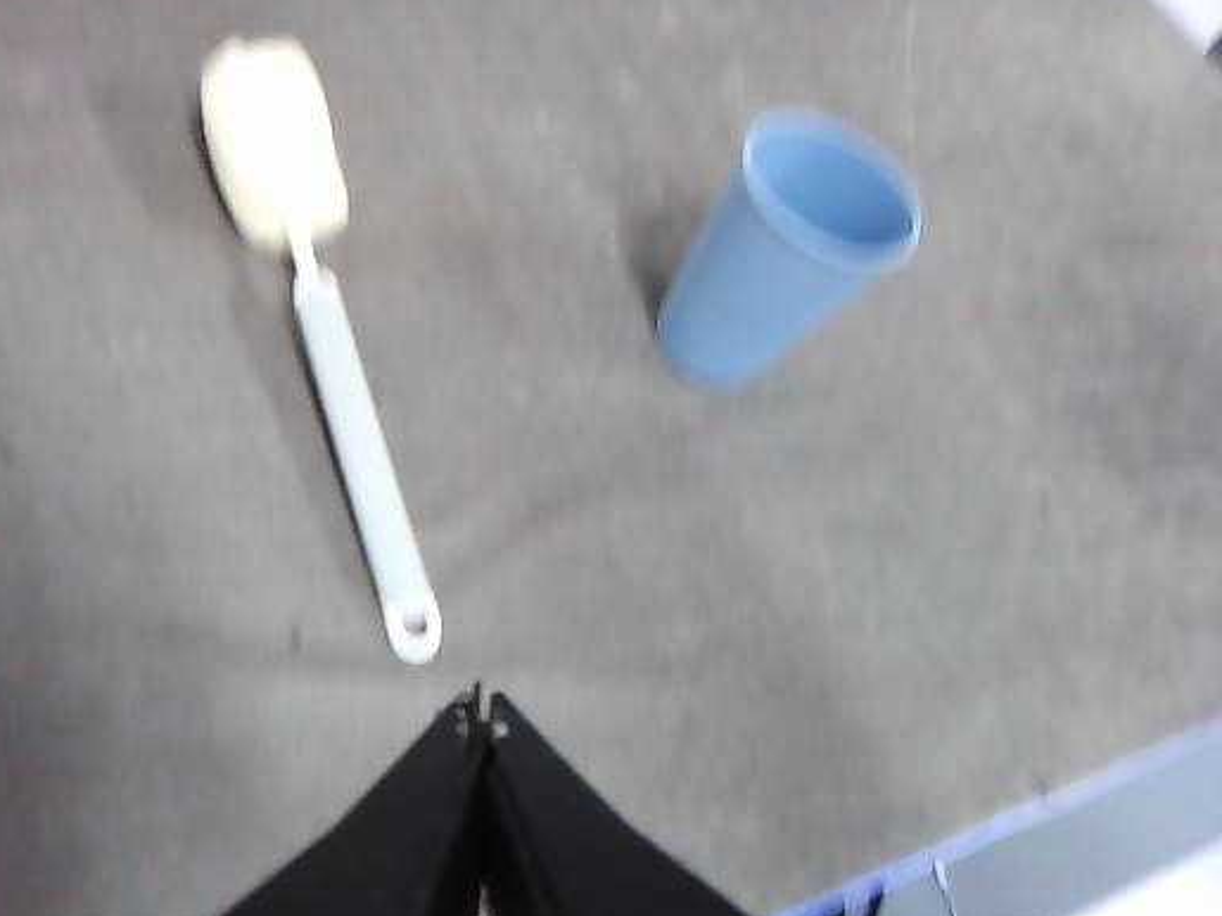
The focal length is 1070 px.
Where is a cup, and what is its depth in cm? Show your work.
Location: (819, 214)
Opposite edges: (708, 220), (854, 294)
Size in pixels = sqrt((854 - 708)^2 + (294 - 220)^2) = 164 px
Real size: about 6.8 cm
Depth = focal length * real size / size in pixels = 1070 * 6.8 / 164 = 44.4 cm
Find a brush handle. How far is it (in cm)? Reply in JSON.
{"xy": [411, 618], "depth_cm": 38.9}
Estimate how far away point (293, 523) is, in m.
0.399
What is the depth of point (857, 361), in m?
0.551
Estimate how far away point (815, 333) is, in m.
0.551
